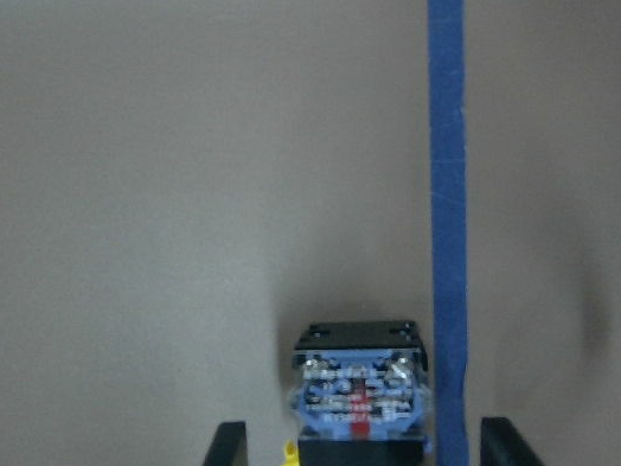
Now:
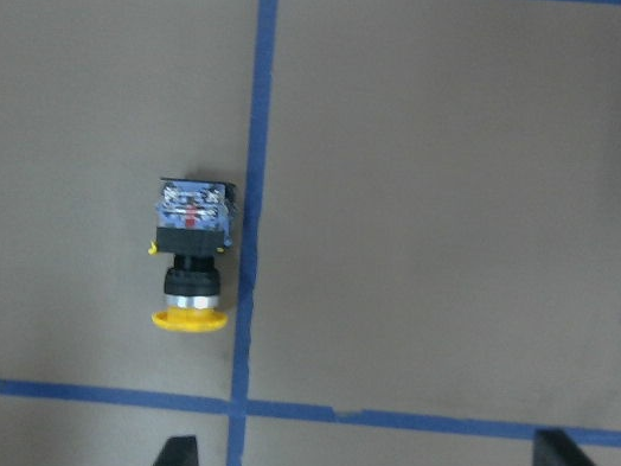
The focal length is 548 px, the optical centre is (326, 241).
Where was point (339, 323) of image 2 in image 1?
out of view
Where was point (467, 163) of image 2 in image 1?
out of view
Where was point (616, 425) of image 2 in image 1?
out of view
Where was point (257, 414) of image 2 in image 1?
out of view
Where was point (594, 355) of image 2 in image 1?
out of view
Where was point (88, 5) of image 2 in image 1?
[210, 58]
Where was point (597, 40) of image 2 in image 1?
out of view
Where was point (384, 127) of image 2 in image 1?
out of view
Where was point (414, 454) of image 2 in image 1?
out of view
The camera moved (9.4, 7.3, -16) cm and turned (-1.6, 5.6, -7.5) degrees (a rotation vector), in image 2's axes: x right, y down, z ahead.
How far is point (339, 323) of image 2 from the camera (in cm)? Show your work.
In image 1: out of view, so can't triangulate
Estimated depth: about 33.8 cm
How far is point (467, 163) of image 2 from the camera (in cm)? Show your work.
In image 1: out of view, so can't triangulate
Estimated depth: about 32.1 cm
